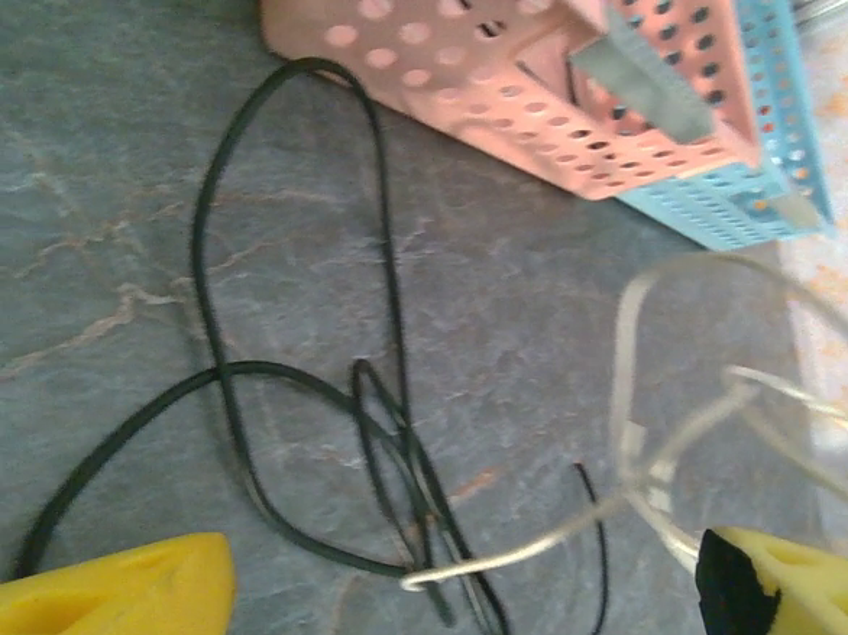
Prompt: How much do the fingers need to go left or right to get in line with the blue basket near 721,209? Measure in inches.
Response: From here, 6.3 in right.

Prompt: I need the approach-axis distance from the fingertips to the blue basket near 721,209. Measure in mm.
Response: Something like 288 mm.

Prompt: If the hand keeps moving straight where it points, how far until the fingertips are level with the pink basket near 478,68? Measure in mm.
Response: 130 mm or so.

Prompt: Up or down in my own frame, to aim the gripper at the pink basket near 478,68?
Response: You'd move up.

